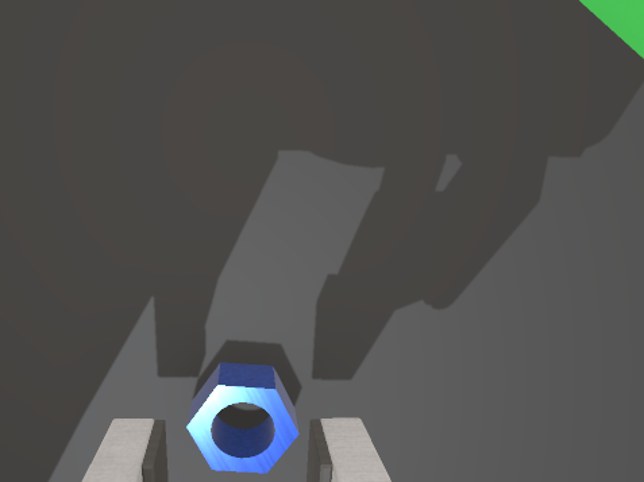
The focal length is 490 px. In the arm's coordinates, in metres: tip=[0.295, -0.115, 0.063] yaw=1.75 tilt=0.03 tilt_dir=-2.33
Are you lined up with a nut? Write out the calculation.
Nut: at (236, 442)
Where the gripper would land: (240, 390)
Gap right in the image ≈ -0.001 m
Gap up in the image ≈ -0.012 m
Image right, in the arm's axes = (cos(yaw), sin(yaw)) = (cos(1.75), sin(1.75)) = (-0.178, 0.984)
Image up, in the arm's axes = (-sin(yaw), cos(yaw)) = (-0.984, -0.178)
Move = gap right × image right + gap up × image up = -0.001 × (-0.178, 0.984) + (-0.012) × (-0.984, -0.178) = (0.012, 0.001) m
New position = tip + move = (0.295, -0.115) + (0.012, 0.001) = (0.307, -0.114) m
Distance to move = √(0.012² + 0.001²) = 0.012 m
Lined up (within 0.02 m)? 0.012 < 0.02, so yes
